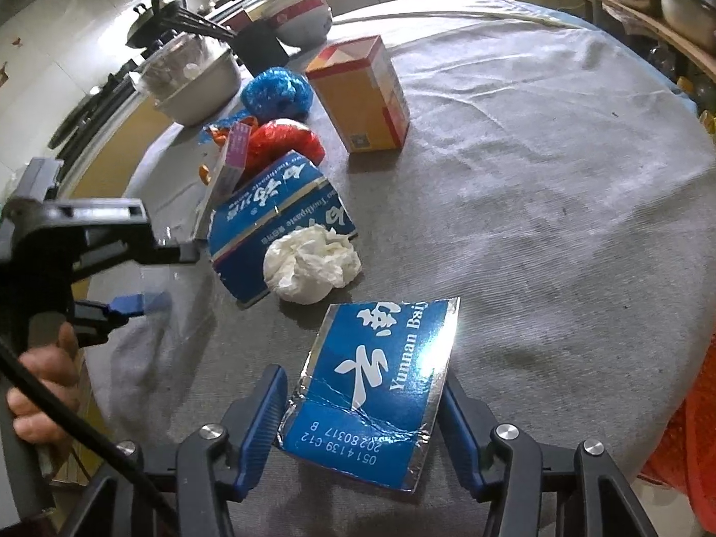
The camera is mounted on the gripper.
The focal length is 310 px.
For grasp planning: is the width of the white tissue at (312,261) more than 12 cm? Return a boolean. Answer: false
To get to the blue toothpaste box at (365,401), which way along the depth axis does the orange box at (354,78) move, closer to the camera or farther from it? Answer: closer
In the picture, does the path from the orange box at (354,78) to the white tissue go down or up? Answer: down
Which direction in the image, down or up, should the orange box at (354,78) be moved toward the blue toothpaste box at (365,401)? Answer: down
